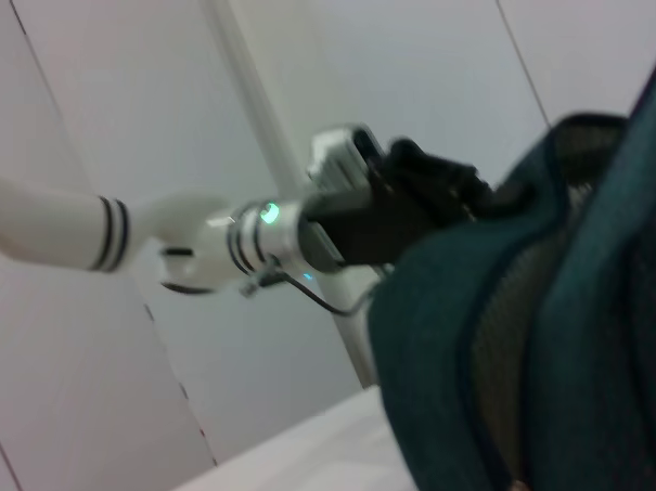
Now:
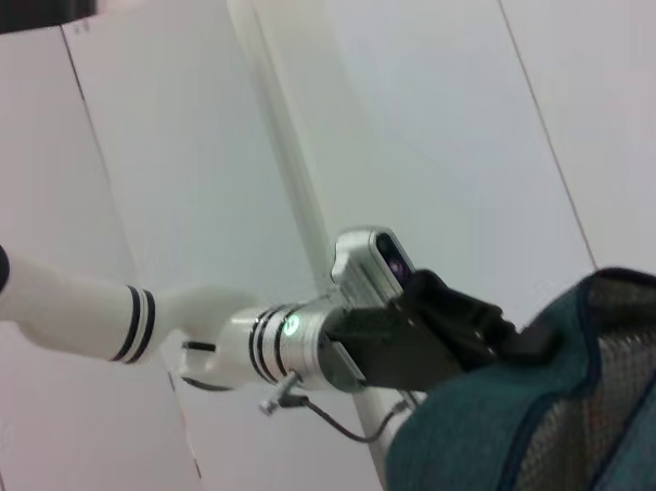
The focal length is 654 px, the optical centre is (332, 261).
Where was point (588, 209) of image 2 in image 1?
[549, 91]
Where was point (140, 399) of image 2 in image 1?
[120, 332]
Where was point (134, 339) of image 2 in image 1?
[111, 248]
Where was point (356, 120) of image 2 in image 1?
[310, 27]
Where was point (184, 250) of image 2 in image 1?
[147, 180]
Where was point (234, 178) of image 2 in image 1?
[191, 101]
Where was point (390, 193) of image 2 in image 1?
[352, 100]
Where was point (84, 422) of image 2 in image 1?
[66, 359]
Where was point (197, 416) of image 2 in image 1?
[180, 344]
